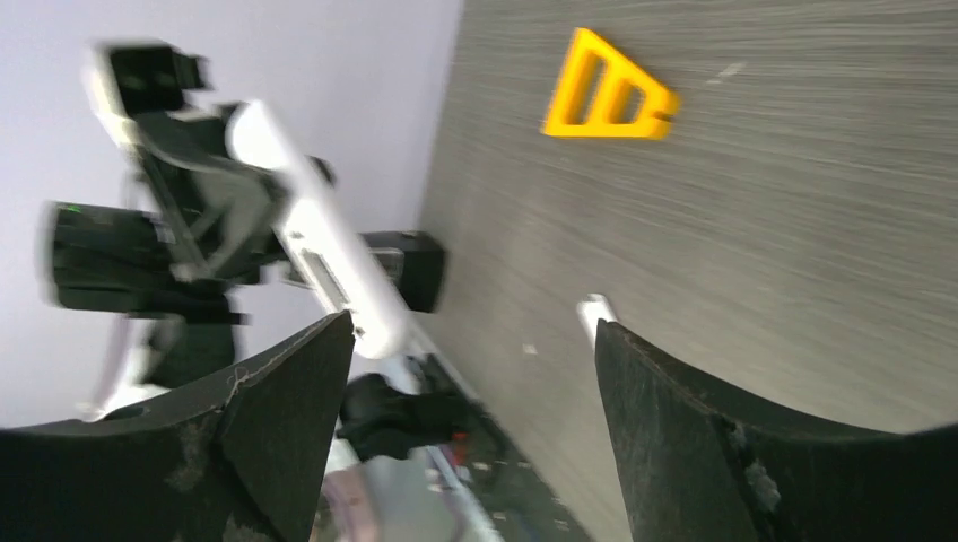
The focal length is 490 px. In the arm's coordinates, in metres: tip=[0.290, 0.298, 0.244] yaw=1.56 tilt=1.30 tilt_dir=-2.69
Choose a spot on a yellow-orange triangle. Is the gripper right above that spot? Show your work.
Yellow-orange triangle: pixel (590, 53)
Going straight down, the gripper lands at: (820, 338)
Error right in the picture ≈ -0.144 m
Error up in the picture ≈ 0.244 m
Picture right, in the arm's axes = (cos(yaw), sin(yaw)) = (cos(1.56), sin(1.56)) = (0.011, 1.000)
Picture up, in the arm's axes = (-sin(yaw), cos(yaw)) = (-1.000, 0.011)
Move = error right × picture right + error up × picture up = -0.144 × (0.011, 1.000) + 0.244 × (-1.000, 0.011) = (-0.246, -0.141) m
Target = tip + move = (0.290, 0.298) + (-0.246, -0.141) = (0.044, 0.157) m
Distance to move = √((-0.246)² + (-0.141)²) = 0.284 m
Lined up (within 0.02 m)? 0.284 ≥ 0.02, so no
